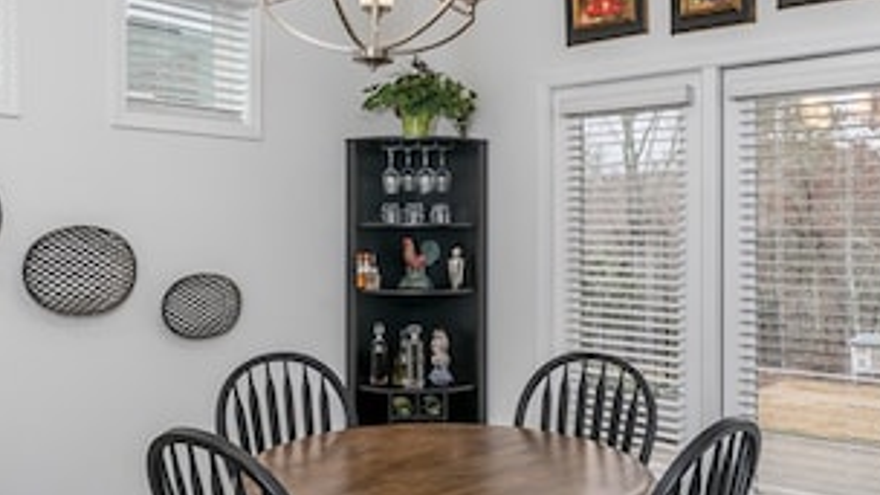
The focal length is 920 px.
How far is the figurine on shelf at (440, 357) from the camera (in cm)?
423.4
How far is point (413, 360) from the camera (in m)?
4.230
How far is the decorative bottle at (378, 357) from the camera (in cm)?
426.2
